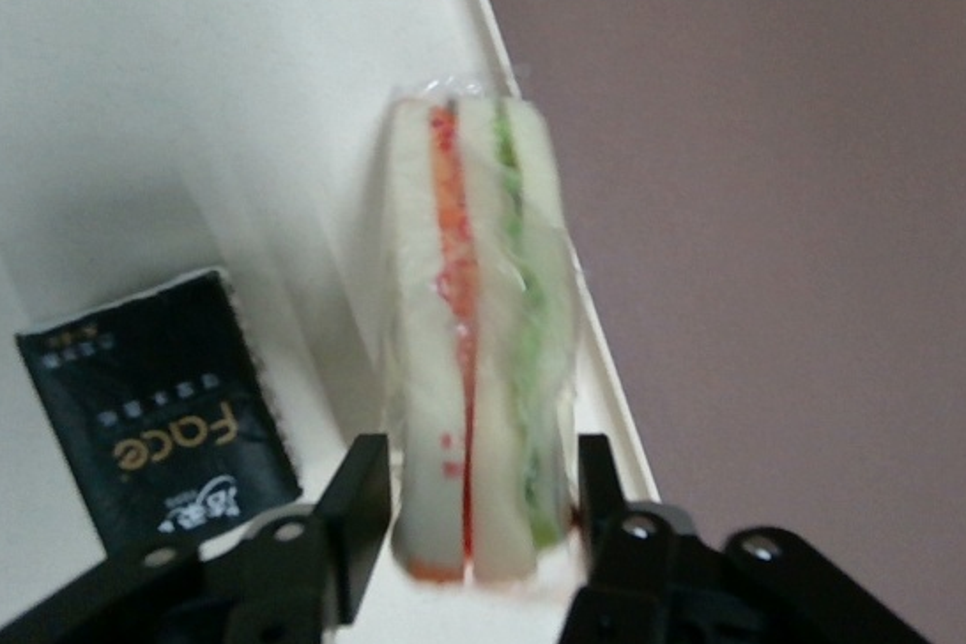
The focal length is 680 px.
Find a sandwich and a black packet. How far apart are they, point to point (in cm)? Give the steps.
Sandwich: at (480, 335), depth: about 16.6 cm
Black packet: at (160, 434), depth: about 19.1 cm
Difference in the image plane: about 9.8 cm
Depth difference = 19.1 - 16.6 = 2.5 cm
Straight-line distance = sqrt(difference in the image plane^2 + depth difference^2) = sqrt(9.8^2 + 2.5^2) = 10.1 cm
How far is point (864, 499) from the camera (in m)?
0.290
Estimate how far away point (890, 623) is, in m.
0.084
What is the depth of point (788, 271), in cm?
27.8
